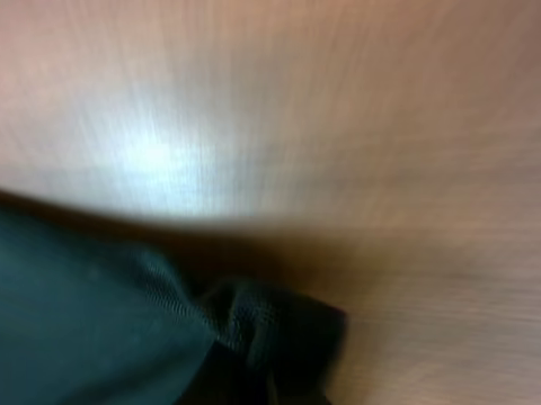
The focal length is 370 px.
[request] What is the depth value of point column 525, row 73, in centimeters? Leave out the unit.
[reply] 9.5
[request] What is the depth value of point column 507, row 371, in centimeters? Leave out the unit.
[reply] 10.7
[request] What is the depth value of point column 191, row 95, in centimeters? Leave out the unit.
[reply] 13.0
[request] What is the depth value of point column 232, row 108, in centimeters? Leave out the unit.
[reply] 12.5
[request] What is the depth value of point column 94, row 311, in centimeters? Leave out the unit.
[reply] 15.9
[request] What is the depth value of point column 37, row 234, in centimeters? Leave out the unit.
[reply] 16.7
